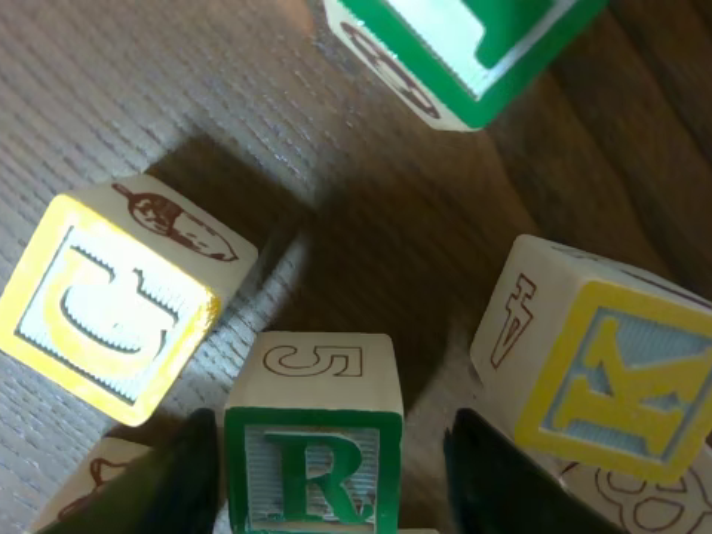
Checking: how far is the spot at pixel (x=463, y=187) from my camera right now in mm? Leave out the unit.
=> 99
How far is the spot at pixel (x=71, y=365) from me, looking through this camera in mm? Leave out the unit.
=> 76
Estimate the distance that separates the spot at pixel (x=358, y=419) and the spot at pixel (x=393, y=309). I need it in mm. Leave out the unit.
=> 32
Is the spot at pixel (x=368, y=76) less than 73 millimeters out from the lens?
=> no
